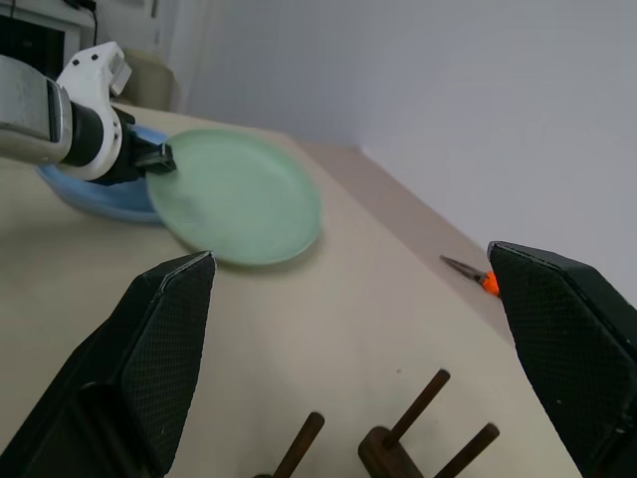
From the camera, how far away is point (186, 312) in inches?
3.17

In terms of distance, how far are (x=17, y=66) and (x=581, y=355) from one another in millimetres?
314

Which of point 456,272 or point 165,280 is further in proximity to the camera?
point 456,272

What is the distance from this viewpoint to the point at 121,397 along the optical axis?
58 mm

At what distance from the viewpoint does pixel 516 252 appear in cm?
8.9

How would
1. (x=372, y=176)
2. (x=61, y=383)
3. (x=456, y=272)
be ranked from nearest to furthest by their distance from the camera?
(x=61, y=383)
(x=456, y=272)
(x=372, y=176)

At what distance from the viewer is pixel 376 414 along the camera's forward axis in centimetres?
30.4

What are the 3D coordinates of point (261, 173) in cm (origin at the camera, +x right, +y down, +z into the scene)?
(-6.9, -8.5, 51.0)

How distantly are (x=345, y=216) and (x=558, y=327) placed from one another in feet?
1.696

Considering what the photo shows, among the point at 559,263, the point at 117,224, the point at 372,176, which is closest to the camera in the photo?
the point at 559,263

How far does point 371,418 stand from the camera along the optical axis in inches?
11.80

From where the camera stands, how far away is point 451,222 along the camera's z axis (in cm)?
72.1

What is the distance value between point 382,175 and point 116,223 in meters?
0.562

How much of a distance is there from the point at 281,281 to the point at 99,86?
233mm

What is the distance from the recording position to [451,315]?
464 millimetres

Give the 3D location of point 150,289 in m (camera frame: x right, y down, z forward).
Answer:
(-0.030, 0.009, 0.072)

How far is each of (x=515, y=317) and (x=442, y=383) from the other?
0.176 m

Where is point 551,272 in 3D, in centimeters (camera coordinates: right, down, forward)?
(4.6, 0.6, 7.6)

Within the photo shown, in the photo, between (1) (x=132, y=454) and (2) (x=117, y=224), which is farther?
(2) (x=117, y=224)

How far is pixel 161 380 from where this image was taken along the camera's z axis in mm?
69

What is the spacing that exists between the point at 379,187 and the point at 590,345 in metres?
0.700

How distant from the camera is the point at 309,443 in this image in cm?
18.5

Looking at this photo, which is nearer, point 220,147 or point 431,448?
point 431,448
